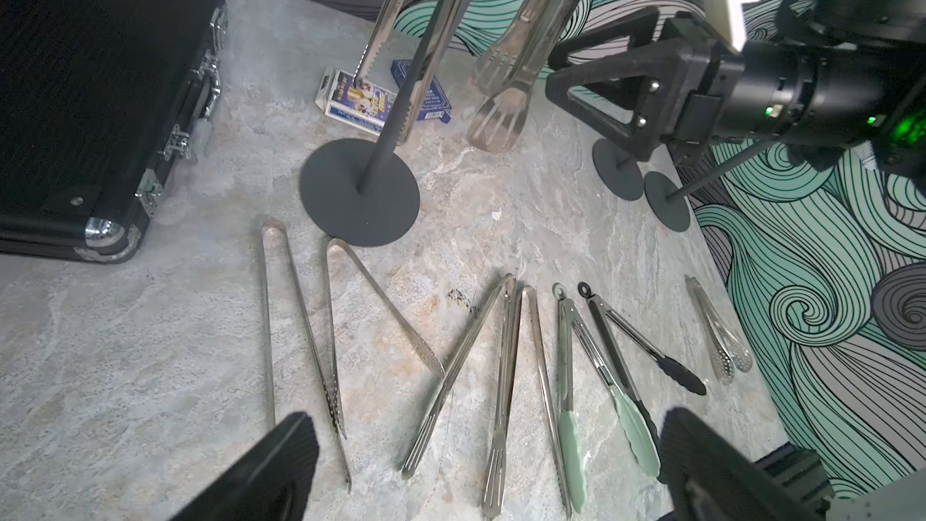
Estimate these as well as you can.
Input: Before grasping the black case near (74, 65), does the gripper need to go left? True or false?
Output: True.
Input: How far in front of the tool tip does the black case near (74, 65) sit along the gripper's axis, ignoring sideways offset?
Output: 26 centimeters.
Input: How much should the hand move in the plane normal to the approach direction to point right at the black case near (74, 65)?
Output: 35 centimeters to the left and 7 centimeters up.
